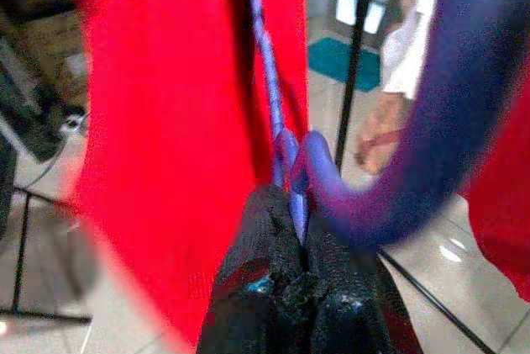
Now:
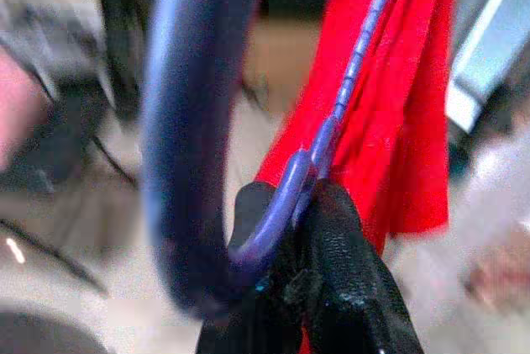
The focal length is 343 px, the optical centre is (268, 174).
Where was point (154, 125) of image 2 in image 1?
moved
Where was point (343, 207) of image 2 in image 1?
on the gripper
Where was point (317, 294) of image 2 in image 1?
on the gripper
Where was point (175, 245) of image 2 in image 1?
on the gripper
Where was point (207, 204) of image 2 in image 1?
on the gripper
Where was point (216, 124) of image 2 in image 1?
on the gripper
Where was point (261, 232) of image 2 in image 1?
moved
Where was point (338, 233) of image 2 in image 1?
on the gripper
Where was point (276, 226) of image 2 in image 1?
moved
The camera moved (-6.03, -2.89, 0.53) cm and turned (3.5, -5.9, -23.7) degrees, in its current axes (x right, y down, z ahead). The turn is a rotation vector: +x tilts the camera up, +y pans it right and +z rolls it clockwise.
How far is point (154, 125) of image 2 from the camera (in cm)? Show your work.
Same point in image 1: it moved, so can't triangulate
Depth by eye ≈ 4.9 cm
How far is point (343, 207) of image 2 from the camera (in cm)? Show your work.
Same point in image 1: it moves with the camera, so can't triangulate
Depth by eye ≈ 7.4 cm
